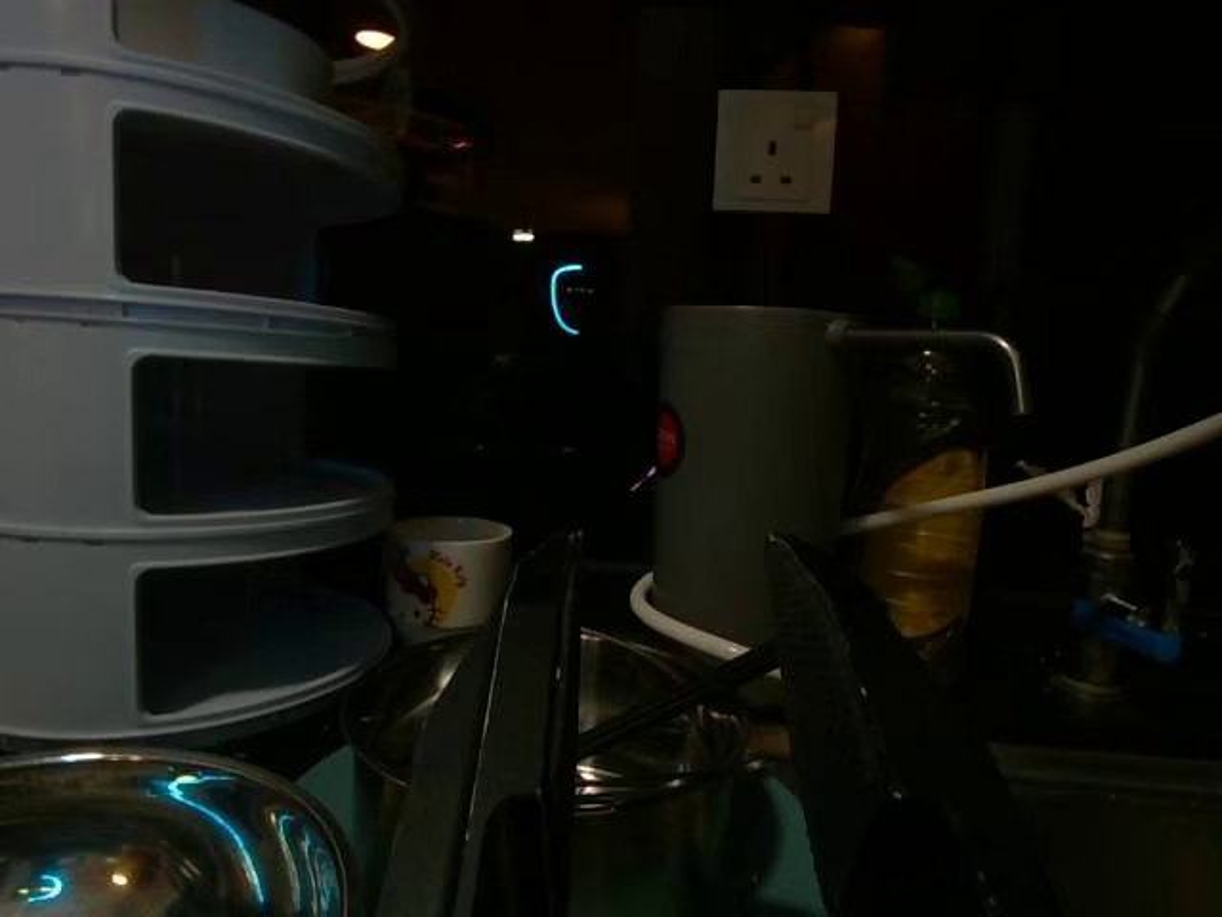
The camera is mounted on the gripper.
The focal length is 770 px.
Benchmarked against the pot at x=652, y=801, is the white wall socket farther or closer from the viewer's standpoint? Farther
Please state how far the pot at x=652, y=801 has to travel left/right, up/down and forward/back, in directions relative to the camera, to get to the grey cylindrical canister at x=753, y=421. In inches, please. 2.8 inches right, 4.8 inches up, 8.2 inches forward
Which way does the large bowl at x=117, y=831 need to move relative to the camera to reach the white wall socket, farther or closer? Farther
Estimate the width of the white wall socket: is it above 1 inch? Yes
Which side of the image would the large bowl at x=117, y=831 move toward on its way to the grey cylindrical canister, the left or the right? Right
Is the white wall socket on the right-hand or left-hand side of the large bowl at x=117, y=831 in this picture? Right
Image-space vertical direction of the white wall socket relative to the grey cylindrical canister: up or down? Up
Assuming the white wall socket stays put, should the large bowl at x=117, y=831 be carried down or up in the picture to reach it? Up
